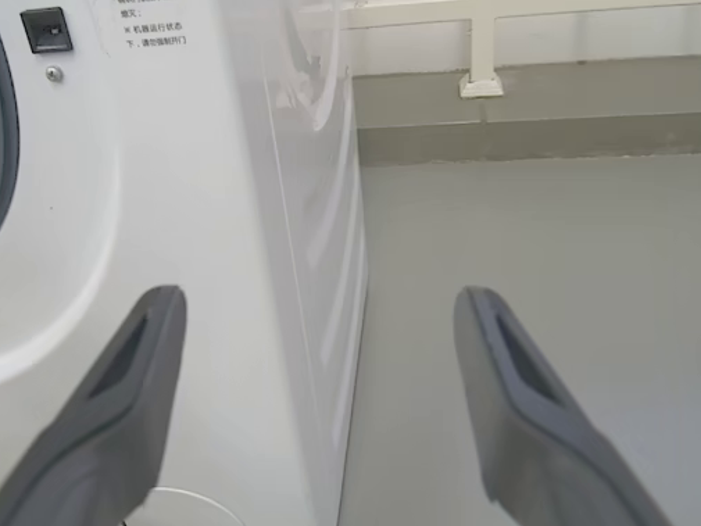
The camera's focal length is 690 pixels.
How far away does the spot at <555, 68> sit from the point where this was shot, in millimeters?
1139
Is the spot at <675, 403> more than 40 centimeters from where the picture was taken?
Yes
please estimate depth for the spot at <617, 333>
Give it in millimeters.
743
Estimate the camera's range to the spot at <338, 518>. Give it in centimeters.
58.8
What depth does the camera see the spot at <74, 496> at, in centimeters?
6.5
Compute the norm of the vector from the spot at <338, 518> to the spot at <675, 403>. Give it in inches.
12.9
